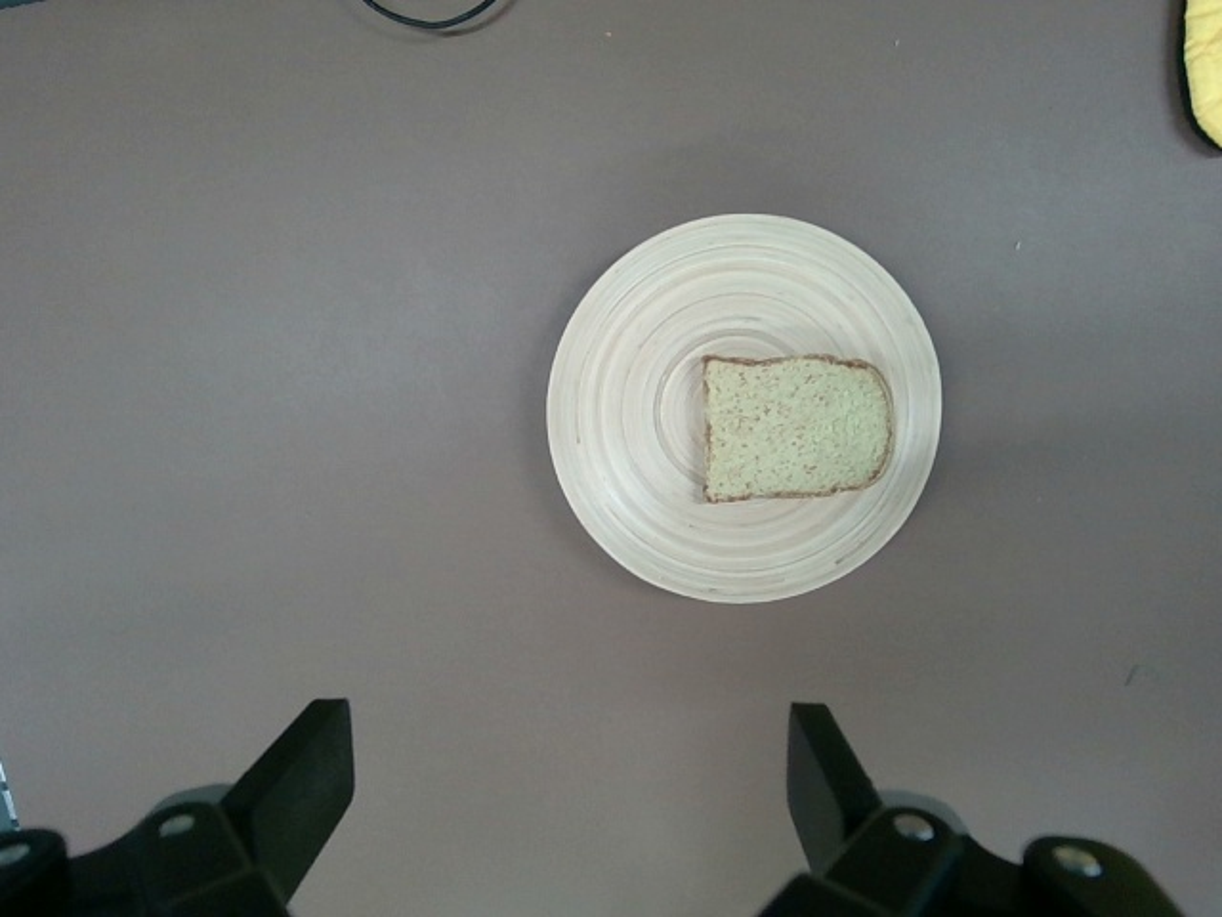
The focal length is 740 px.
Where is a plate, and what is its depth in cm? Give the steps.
Location: (739, 285)
Endpoints: (548, 408), (940, 408)
Apparent span = 940 - 548 = 392 px
Physical span ≈ 30.2 cm
Distance from the camera = focal length × physical span / apparent span = 740 × 30.2 / 392 = 57.0 cm
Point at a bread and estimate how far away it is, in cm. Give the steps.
Location: (795, 425)
Endpoints: (707, 428), (892, 428)
Apparent span = 892 - 707 = 185 px
Physical span ≈ 14.1 cm
Distance from the camera = focal length × physical span / apparent span = 740 × 14.1 / 185 = 56.4 cm
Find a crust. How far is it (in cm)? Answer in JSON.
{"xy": [711, 358], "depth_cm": 59.1}
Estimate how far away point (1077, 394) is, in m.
0.60
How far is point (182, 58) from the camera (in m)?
0.59
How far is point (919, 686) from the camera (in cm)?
64.5
